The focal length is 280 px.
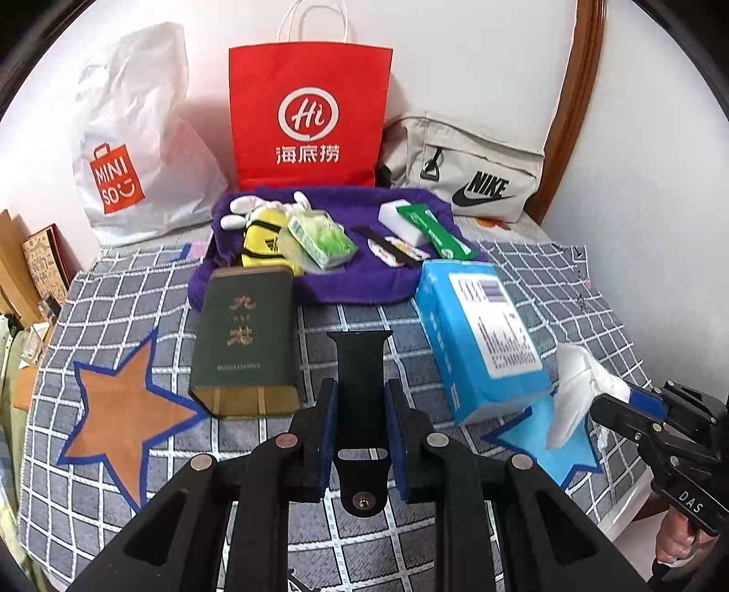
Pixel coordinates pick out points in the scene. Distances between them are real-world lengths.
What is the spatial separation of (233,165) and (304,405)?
0.398 meters

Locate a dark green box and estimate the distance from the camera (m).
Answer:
[244,342], 0.186 m

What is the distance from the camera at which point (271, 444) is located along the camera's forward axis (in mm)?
77

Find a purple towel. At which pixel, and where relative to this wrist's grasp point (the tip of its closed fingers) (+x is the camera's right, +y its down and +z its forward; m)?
(356,283), offset (-0.004, -0.068, 0.147)

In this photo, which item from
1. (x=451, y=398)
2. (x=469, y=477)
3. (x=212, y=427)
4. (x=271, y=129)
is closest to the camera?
(x=469, y=477)

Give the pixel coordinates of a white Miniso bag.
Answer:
(132, 150)

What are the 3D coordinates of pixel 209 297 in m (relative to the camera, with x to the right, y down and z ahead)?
(-0.126, -0.016, 0.210)

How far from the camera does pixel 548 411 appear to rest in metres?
0.238

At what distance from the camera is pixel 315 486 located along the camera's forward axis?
6.6 cm

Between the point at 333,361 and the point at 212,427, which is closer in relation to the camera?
the point at 212,427

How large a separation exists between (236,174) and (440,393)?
447 millimetres

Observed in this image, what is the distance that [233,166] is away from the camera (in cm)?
38.4

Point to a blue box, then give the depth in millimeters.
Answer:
(479, 337), 221 millimeters

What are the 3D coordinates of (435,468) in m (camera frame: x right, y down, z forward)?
(0.022, 0.044, 0.071)

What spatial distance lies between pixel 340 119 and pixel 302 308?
0.281m

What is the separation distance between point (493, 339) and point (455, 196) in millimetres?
325

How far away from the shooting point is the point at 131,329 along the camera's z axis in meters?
0.240

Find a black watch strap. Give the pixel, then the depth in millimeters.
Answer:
[361, 364], 128 millimeters

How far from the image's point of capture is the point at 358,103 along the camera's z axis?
1.036 ft

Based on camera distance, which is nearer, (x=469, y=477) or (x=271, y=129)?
(x=469, y=477)

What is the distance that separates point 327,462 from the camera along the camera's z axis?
0.253 ft

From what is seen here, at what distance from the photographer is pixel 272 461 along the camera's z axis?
0.069 meters
